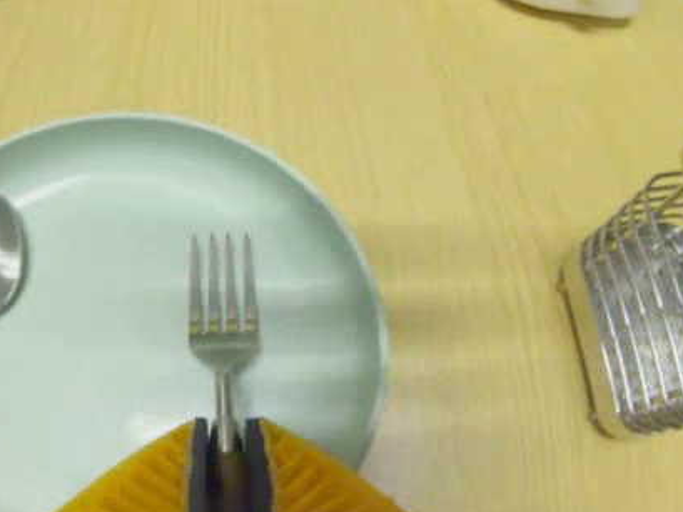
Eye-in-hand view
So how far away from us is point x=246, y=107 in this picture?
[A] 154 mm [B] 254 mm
B
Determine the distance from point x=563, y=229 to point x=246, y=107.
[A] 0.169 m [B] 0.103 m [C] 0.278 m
A
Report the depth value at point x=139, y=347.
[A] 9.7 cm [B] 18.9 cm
B
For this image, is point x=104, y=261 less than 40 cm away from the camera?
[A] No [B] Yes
B
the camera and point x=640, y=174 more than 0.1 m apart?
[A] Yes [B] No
A
